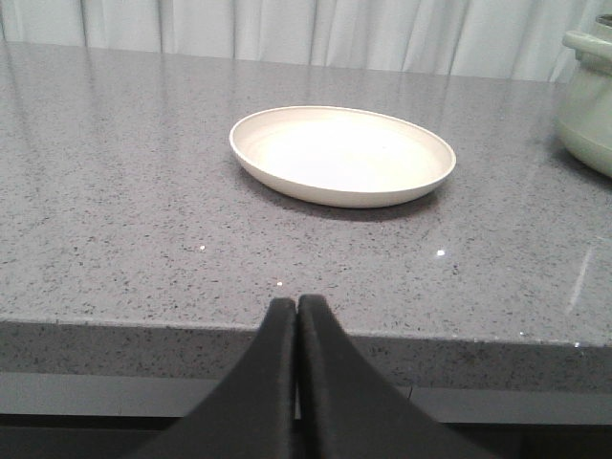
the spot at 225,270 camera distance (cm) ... 29
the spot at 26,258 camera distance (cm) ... 28
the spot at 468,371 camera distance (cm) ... 27
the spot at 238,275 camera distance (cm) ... 28
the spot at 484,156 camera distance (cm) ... 49
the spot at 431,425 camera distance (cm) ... 7
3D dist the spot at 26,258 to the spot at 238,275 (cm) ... 13
